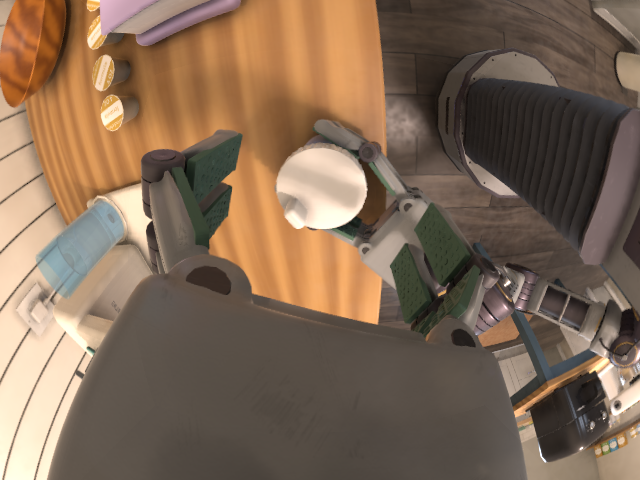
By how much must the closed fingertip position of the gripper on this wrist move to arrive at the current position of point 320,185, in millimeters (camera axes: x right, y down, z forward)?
(-3, -25, 51)

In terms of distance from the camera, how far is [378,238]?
21.4 centimetres

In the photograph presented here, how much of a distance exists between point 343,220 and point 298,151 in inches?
2.59

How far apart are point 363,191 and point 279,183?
0.06 metres

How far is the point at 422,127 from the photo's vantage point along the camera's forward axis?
0.90 m

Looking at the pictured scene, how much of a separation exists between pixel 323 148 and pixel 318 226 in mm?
66

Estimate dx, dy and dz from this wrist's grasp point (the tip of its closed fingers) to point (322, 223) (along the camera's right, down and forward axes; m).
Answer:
(-0.001, 0.002, 0.072)

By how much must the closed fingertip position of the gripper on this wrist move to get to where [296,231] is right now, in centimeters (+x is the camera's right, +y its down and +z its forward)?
(-3.5, 0.5, 19.6)

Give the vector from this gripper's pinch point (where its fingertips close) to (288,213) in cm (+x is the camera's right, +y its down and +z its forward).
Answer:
(-2.6, -0.3, 4.3)

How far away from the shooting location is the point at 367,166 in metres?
0.27

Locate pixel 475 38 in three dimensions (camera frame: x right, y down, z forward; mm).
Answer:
(647, -839, 621)

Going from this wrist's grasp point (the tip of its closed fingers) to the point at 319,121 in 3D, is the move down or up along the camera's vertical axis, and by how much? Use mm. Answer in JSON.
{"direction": "up", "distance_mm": 82}

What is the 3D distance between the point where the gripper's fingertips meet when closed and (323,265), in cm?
23.4

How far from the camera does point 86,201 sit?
0.31 m

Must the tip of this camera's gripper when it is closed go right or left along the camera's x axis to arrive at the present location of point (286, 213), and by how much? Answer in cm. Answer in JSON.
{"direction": "left", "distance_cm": 2.7}

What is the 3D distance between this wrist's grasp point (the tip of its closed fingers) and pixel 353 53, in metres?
0.19

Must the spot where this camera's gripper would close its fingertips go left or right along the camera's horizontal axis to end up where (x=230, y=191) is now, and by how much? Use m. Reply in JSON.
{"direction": "left", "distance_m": 0.052}

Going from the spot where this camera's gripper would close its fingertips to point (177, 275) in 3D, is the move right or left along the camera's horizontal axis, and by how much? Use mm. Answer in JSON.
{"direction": "left", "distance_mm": 28}

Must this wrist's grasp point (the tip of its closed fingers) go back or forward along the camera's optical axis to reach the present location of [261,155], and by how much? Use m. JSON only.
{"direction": "forward", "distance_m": 0.138}

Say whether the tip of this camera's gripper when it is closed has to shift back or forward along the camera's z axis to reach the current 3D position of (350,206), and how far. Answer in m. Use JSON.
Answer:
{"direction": "forward", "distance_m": 0.060}
